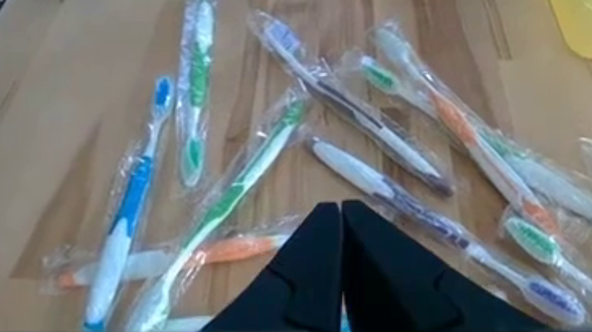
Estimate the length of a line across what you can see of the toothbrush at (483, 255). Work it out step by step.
Actual span ≈ 17.3 cm
Edge pixels: (312, 148), (585, 320)
Span in pixels = √((585 - 312)² + (320 - 148)²) = 323 px
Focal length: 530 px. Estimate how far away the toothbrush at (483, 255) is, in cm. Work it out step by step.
Distance from the camera = focal length · actual span / span in pixels = 530 · 17.3 / 323 = 28.4 cm
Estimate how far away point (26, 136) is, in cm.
35.1
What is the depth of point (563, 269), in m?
0.277
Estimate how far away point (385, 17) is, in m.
0.416
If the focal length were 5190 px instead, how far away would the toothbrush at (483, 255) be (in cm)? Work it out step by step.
Distance from the camera = focal length · actual span / span in pixels = 5190 · 17.3 / 323 = 278.0 cm
